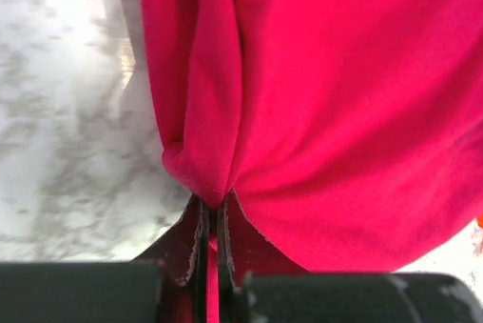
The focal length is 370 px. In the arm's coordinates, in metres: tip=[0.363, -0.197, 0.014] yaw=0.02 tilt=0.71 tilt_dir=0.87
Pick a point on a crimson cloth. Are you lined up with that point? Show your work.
Crimson cloth: at (332, 59)
Spot straight below the gripper: (214, 197)
Offset right in the image ≈ 0.056 m
Offset up in the image ≈ 0.051 m
Image right, in the arm's axes = (cos(yaw), sin(yaw)) = (cos(0.02), sin(0.02)) = (1.000, 0.020)
Image up, in the arm's axes = (-sin(yaw), cos(yaw)) = (-0.020, 1.000)
Move = offset right × image right + offset up × image up = 0.056 × (1.000, 0.020) + 0.051 × (-0.020, 1.000) = (0.055, 0.052) m
Goal = tip + move = (0.363, -0.197) + (0.055, 0.052) = (0.418, -0.145) m
Distance to move = √(0.055² + 0.052²) = 0.076 m
Lined up (within 0.02 m)? 0.076 ≥ 0.02, so no
